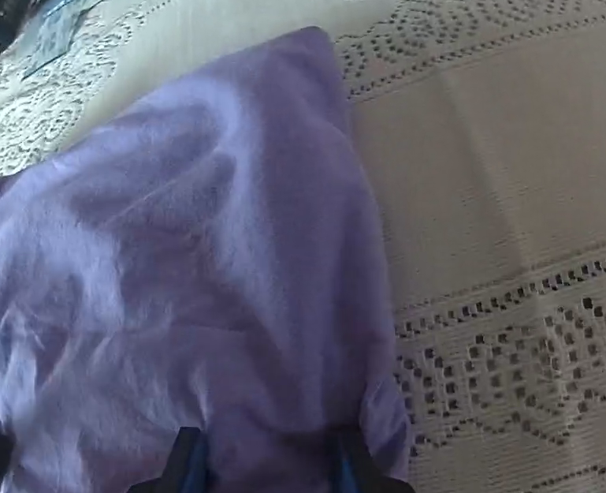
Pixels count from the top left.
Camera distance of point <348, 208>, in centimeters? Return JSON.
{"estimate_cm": 13.0}
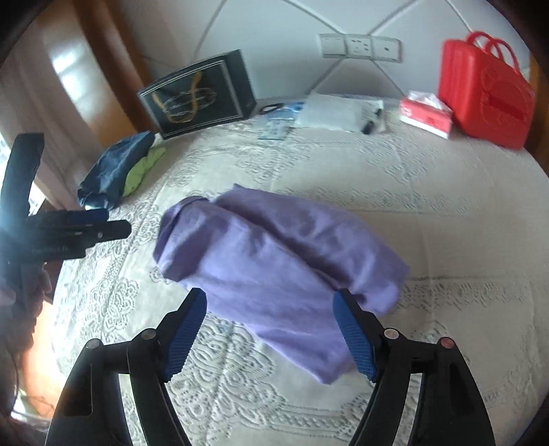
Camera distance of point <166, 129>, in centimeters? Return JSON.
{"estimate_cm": 49.9}
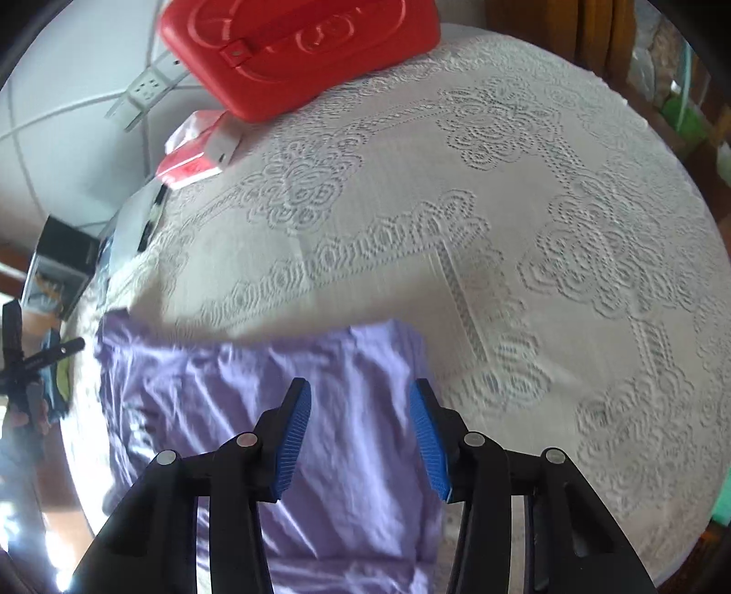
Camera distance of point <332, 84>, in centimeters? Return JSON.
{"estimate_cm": 26.3}
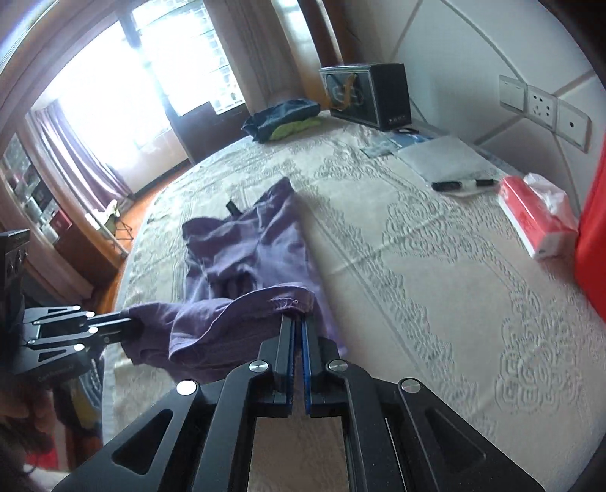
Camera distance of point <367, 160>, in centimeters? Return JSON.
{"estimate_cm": 44.2}
